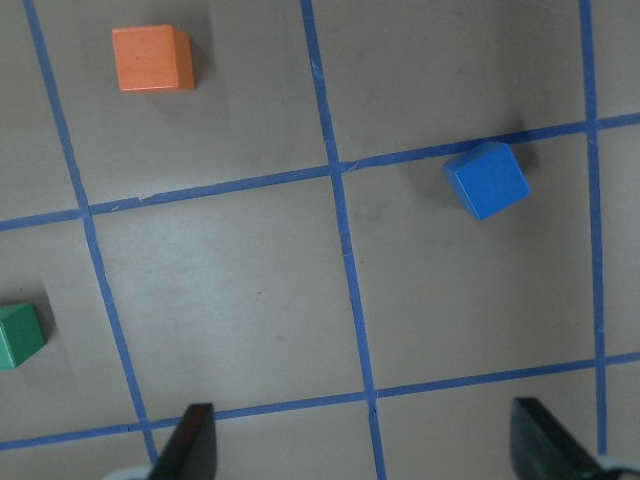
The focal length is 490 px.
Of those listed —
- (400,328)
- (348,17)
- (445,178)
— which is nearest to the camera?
(348,17)

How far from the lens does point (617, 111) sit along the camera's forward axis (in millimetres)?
435

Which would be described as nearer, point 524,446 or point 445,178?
point 524,446

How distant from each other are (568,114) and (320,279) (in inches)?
10.81

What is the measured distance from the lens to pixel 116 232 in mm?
477

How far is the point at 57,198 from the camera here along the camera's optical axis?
1.544 feet

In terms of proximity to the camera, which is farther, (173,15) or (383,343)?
(383,343)

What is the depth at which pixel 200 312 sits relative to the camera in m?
0.49

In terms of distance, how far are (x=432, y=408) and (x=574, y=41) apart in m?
0.38

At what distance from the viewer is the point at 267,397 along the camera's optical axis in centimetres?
51.5

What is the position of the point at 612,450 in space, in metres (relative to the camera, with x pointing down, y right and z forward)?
(0.225, 0.313, 0.518)

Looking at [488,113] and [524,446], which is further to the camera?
[488,113]

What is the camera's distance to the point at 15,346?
0.46 metres

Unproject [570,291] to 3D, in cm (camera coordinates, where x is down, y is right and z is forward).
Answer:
(5.1, 24.6, 47.7)

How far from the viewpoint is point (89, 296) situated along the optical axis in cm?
49.4

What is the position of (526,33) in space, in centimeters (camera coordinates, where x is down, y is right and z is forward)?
(-18.1, 18.0, 42.1)

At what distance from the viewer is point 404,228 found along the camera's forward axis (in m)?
0.47

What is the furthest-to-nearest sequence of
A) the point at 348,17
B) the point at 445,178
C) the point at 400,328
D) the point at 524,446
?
the point at 400,328 → the point at 445,178 → the point at 348,17 → the point at 524,446

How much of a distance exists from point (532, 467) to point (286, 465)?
455 millimetres

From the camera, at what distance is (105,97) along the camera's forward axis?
446 millimetres

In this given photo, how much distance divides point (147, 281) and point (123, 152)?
0.13m

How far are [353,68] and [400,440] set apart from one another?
0.38 meters

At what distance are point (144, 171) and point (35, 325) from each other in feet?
0.65
